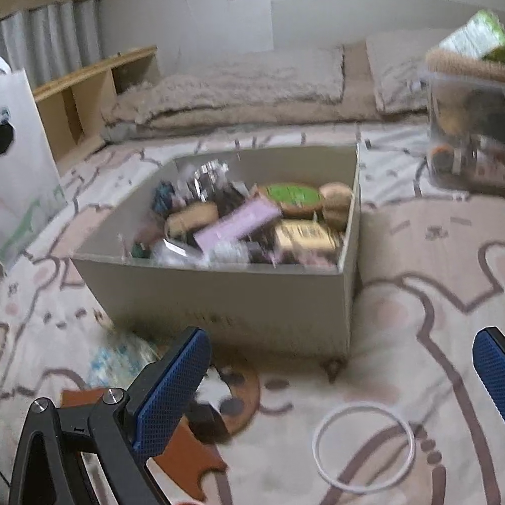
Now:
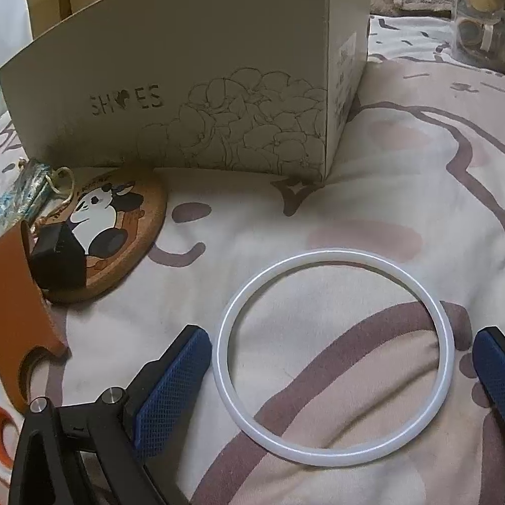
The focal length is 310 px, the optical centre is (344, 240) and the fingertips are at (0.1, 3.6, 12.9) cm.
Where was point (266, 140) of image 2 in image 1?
[313, 344]
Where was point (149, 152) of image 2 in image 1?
[234, 343]
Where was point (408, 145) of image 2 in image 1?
[393, 321]
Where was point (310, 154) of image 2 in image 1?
[338, 349]
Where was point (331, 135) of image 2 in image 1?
[349, 335]
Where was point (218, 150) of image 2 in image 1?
[284, 347]
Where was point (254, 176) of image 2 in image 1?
[309, 361]
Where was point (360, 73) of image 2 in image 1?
[358, 242]
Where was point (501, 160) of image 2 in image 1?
[454, 318]
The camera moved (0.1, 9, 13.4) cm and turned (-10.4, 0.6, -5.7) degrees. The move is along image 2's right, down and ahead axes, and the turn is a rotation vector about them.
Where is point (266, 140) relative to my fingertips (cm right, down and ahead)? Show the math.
Same point in image 1: (313, 344)
Lens distortion: too large to triangulate
Depth by eye ≈ 14.4 cm
Right of the camera ≈ -3.8 cm
Down from the camera ≈ -4.9 cm
From the fingertips = (right, down, depth) - fingertips = (-3.8, -4.9, 14.4) - (0.1, 3.6, 12.9) = (-3.9, -8.5, 1.5) cm
Between the fingers? no
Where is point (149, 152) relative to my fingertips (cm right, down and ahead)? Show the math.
Same point in image 1: (234, 343)
Lens distortion: too large to triangulate
Depth by eye ≈ 15.4 cm
Right of the camera ≈ -11.7 cm
Down from the camera ≈ -5.3 cm
From the fingertips = (right, down, depth) - fingertips = (-11.7, -5.3, 15.4) - (0.1, 3.6, 12.9) = (-11.8, -8.9, 2.5) cm
Between the fingers? no
